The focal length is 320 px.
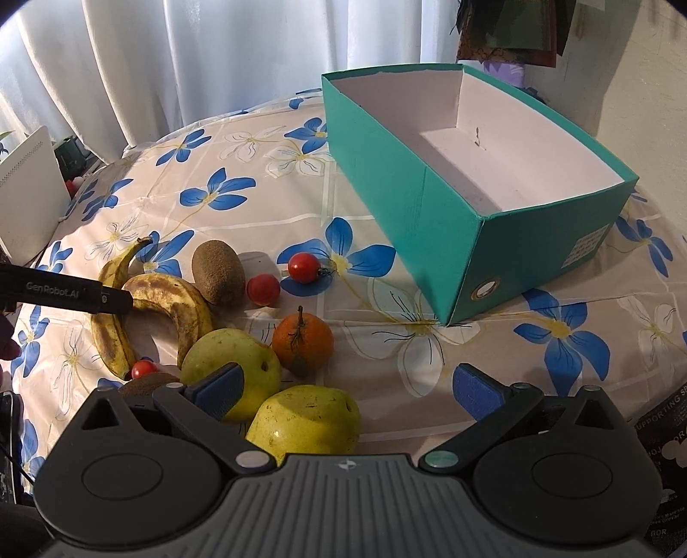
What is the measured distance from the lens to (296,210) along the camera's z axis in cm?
33.1

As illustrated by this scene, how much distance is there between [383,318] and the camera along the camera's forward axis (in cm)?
24.8

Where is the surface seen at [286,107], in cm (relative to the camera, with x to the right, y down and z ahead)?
(-10.6, -31.8, 48.9)

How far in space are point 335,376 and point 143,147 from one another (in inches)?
23.61

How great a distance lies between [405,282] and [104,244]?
0.388 meters

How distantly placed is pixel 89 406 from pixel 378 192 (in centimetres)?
26.5

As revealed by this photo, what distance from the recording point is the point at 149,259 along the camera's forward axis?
12.26 inches

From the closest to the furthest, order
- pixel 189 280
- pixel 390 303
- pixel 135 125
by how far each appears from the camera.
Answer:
1. pixel 390 303
2. pixel 189 280
3. pixel 135 125

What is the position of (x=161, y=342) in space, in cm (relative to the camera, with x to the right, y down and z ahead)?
(-16.4, 4.7, 24.7)

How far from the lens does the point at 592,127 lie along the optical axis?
411 mm

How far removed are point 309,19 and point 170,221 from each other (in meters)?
0.462

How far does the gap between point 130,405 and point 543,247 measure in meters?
0.241

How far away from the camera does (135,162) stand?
472 millimetres

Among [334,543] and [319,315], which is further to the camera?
[319,315]

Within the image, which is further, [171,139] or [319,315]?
[171,139]

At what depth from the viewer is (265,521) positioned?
1.54 inches

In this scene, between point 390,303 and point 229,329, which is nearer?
point 229,329

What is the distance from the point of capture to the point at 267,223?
323 mm

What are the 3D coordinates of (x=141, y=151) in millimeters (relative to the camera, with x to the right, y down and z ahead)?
(-405, -272, 494)

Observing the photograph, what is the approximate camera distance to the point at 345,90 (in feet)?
1.101

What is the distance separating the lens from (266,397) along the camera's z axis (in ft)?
0.601

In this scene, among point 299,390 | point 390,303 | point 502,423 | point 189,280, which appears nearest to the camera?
point 502,423

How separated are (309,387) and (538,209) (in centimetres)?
16.5
